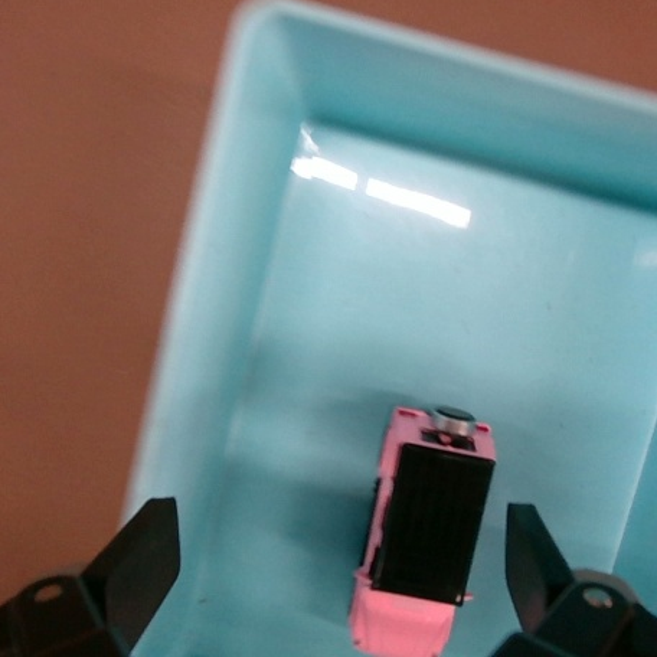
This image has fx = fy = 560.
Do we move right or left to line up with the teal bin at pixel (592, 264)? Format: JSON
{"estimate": "right"}
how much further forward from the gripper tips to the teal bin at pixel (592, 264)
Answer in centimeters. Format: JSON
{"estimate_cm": 13.5}
